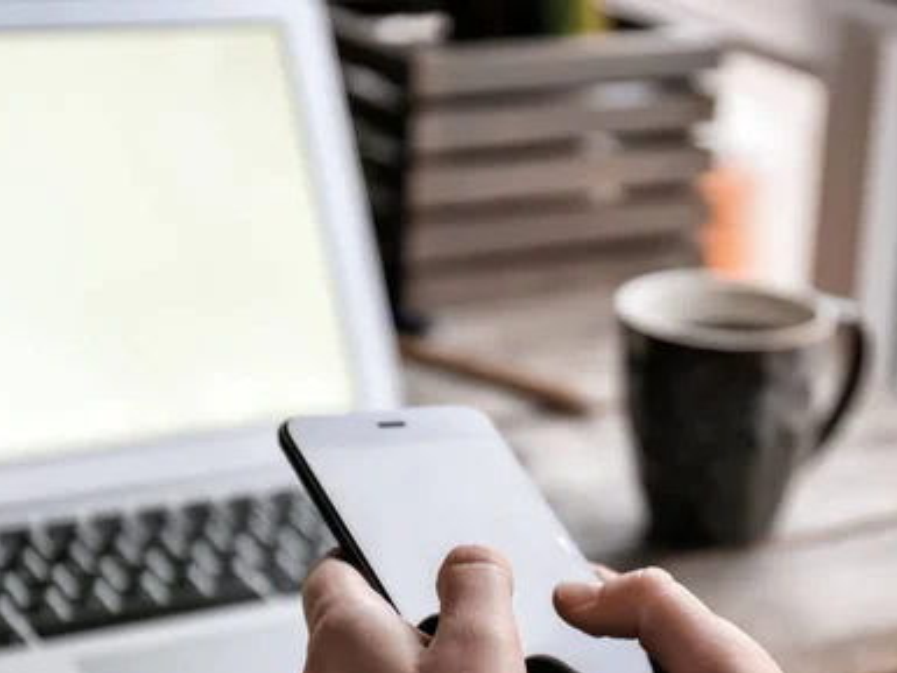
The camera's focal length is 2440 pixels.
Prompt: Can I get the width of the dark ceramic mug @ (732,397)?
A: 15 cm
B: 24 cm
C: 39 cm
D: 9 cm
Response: D

